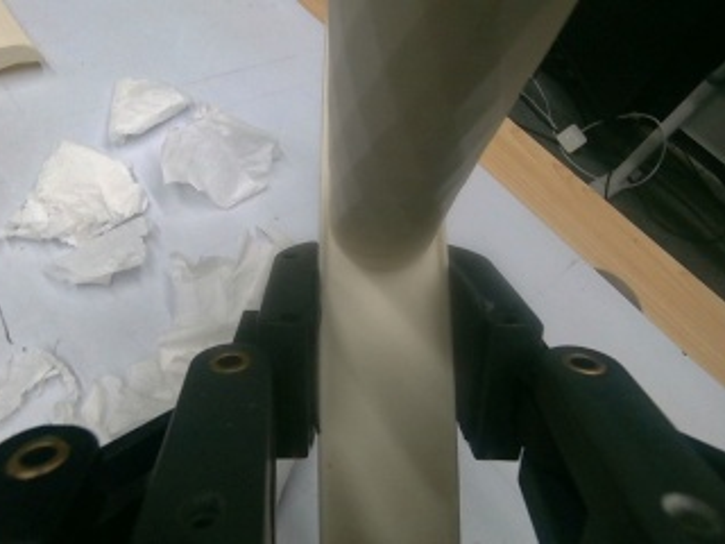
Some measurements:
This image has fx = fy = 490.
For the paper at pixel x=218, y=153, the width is 6 cm.
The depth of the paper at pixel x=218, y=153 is 29 cm.
